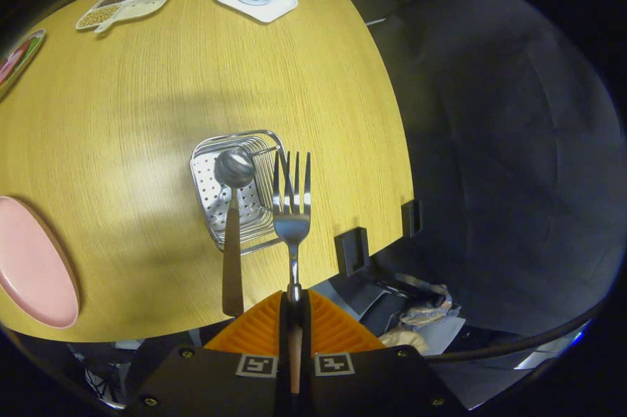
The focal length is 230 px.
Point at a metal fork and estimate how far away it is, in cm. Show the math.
Position in the image: (296, 234)
Endpoints: (274, 227), (308, 228)
Size in the image = sqrt((308 - 274)**2 + (228 - 227)**2) = 34 px
Actual size ~ 2.2 cm
Distance = focal length * actual size / size in the image = 230 * 2.2 / 34 = 14.9 cm
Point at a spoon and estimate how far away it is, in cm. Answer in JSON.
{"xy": [233, 168], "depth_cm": 25.3}
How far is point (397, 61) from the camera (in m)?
0.566
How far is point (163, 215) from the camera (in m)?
0.236
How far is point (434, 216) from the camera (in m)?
0.813
